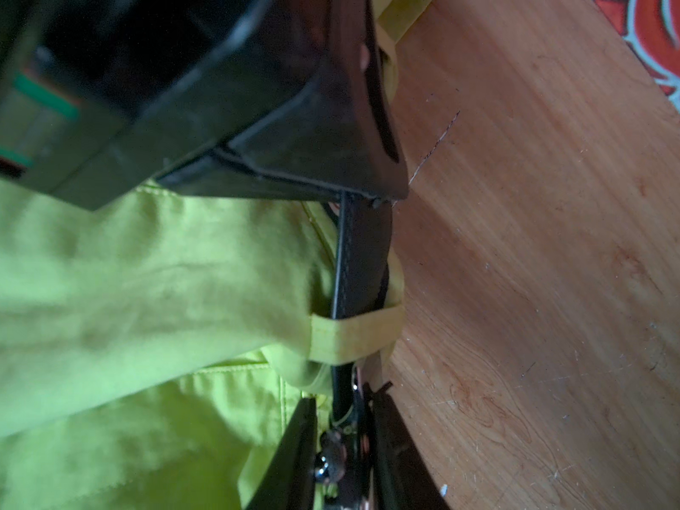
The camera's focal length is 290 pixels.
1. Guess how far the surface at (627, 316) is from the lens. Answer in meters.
It's roughly 0.252m from the lens.
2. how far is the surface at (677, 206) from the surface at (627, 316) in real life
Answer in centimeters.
Approximately 11.9cm.
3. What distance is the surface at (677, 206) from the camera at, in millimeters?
Somewhere near 269mm.
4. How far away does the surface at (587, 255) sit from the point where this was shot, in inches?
It's about 9.9in away.
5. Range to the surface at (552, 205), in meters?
0.250m or so.
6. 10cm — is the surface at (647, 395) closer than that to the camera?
No
